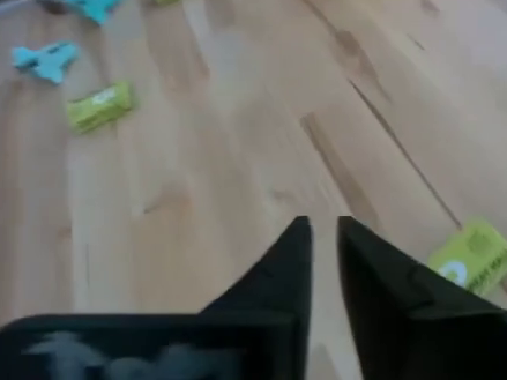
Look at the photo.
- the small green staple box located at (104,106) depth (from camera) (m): 0.30
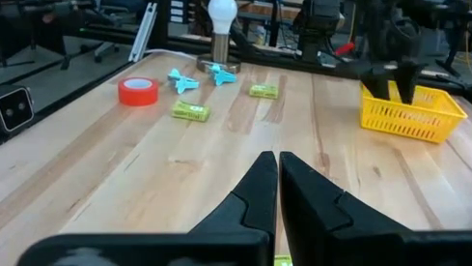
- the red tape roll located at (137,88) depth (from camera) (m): 0.48
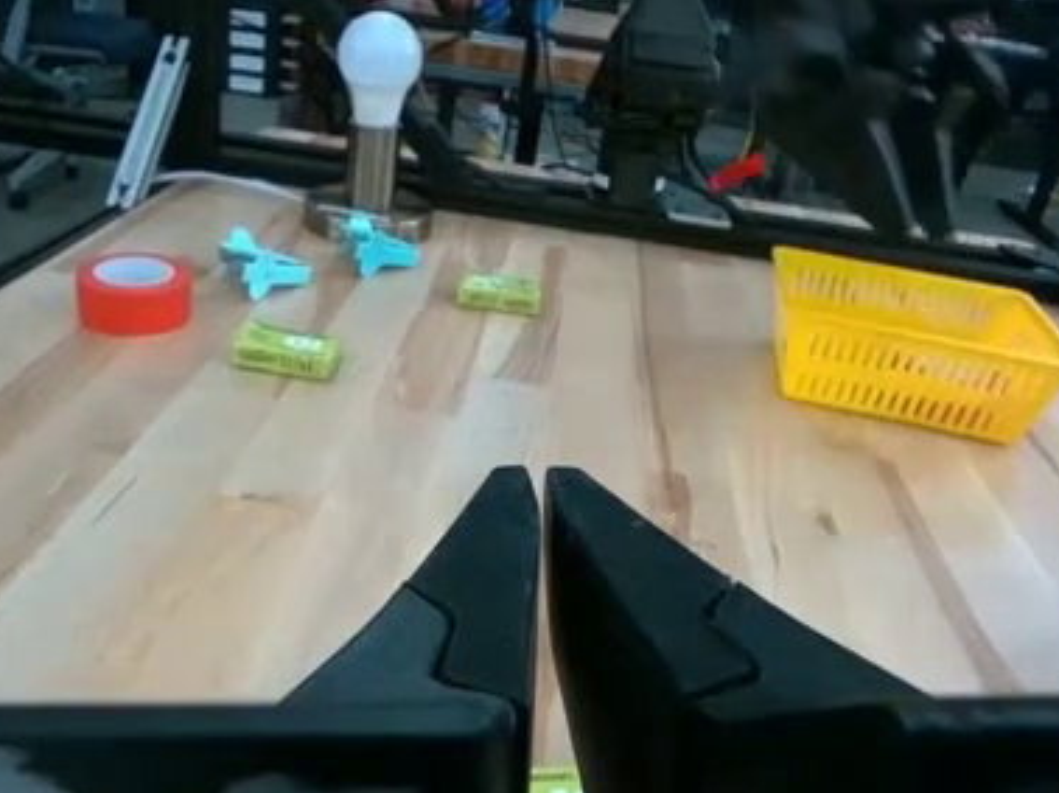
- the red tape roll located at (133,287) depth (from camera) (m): 0.48
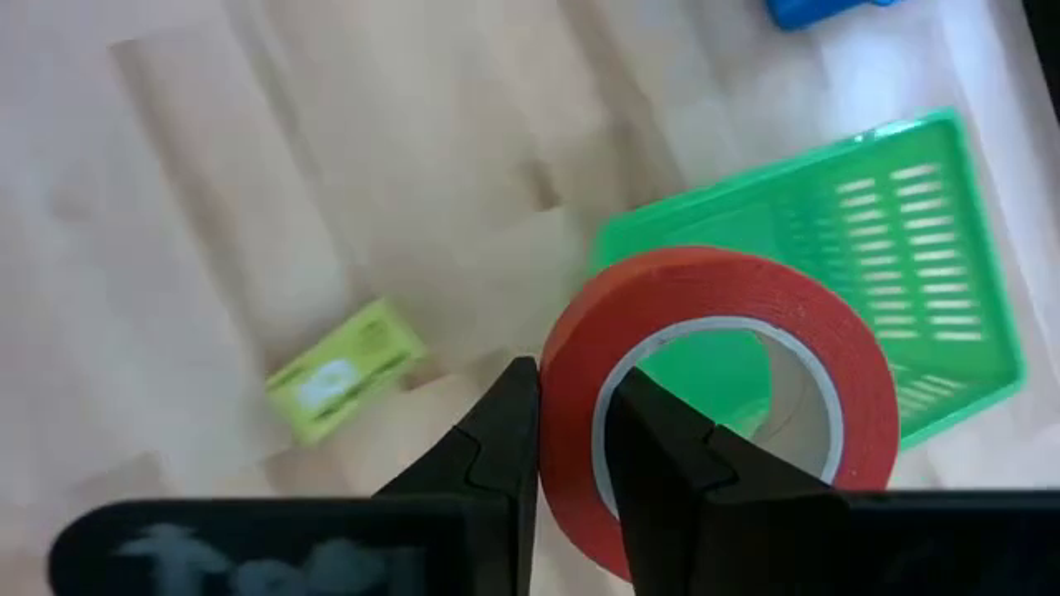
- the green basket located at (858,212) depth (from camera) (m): 0.23
